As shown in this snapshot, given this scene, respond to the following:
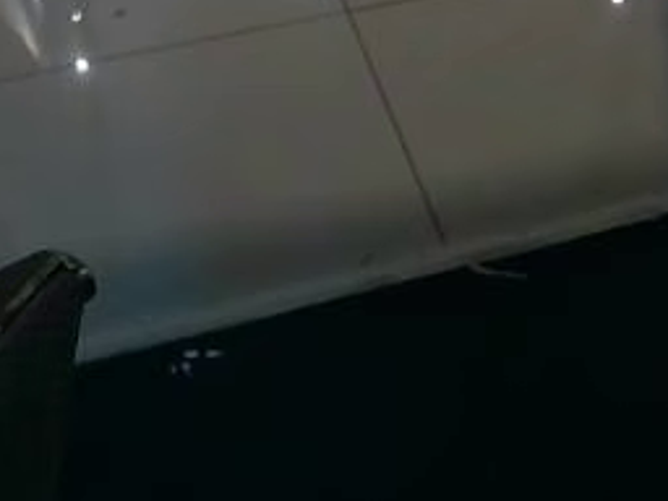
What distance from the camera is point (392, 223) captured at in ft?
3.544

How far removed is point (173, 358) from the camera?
3.239 ft

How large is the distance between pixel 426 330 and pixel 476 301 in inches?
2.23

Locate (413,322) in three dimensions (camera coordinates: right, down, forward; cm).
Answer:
(7.2, 6.4, 99.3)

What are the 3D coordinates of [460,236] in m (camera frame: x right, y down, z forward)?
(0.124, -0.015, 1.063)

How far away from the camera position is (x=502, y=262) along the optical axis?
1035 mm

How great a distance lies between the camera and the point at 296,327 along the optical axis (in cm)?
99.9

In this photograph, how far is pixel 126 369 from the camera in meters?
0.985

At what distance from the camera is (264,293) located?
3.382ft

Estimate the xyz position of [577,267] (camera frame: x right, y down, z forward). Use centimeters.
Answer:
(22.9, 1.5, 102.2)

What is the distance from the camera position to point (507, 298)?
3.295 ft

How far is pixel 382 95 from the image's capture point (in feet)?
3.946

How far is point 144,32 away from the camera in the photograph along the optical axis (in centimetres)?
130.4
